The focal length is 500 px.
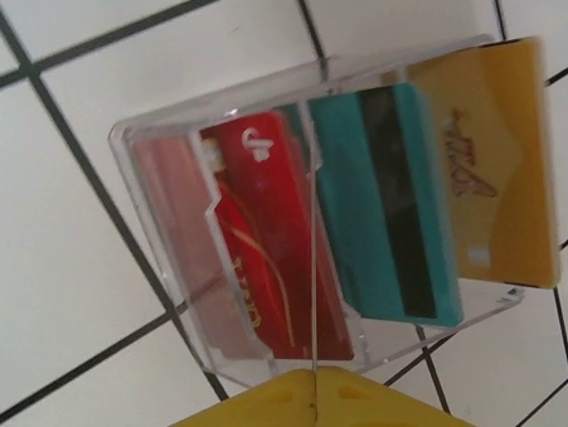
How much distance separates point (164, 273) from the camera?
0.19m

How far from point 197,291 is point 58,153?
0.07 metres

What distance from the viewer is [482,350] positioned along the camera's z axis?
282 millimetres

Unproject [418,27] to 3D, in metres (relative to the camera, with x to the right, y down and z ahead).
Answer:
(0.060, -0.083, 0.218)

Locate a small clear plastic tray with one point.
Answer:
[160,209]

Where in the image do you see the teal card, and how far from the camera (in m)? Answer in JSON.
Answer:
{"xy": [387, 202], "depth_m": 0.163}

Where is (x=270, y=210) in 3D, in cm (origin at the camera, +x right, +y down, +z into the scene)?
(-0.4, -0.1, 15.7)

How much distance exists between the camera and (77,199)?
0.569 feet

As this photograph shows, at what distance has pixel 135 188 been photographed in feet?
0.59

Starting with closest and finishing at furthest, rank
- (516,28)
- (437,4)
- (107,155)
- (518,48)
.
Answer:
(518,48) → (107,155) → (437,4) → (516,28)

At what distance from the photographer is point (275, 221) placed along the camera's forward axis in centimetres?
15.8

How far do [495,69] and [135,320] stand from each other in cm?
15.7

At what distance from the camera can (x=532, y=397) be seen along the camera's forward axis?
12.29 inches

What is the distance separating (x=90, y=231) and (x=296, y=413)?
0.13 m

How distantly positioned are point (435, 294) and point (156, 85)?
122 mm

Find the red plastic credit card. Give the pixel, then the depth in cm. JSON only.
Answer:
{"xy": [268, 247], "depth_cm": 16.2}

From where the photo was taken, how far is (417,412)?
0.07 meters

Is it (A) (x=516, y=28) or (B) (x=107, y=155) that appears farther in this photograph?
(A) (x=516, y=28)

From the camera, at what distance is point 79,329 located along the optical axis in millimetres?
183

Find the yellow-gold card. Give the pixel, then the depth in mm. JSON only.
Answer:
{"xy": [500, 158], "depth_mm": 171}

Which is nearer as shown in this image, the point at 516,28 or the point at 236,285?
the point at 236,285
